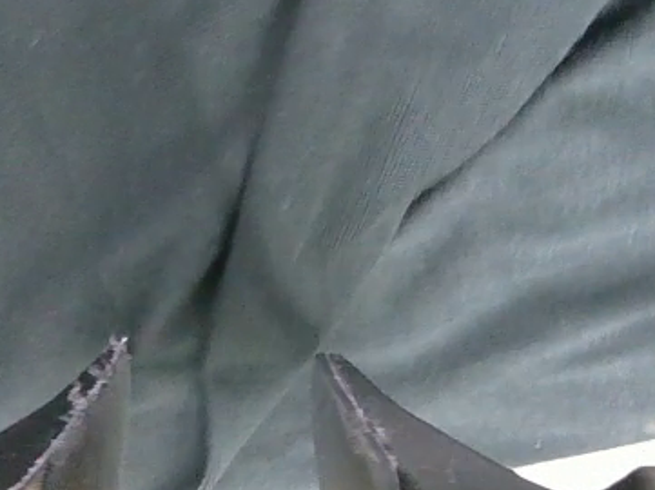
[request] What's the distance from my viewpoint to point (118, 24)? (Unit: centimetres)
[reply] 12.4
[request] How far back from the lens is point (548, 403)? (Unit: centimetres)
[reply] 20.0
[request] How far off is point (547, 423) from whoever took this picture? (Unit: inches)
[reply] 8.0
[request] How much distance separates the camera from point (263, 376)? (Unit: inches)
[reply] 6.4
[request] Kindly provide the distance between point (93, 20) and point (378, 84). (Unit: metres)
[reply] 0.052
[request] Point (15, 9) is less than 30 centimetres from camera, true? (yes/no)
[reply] Yes
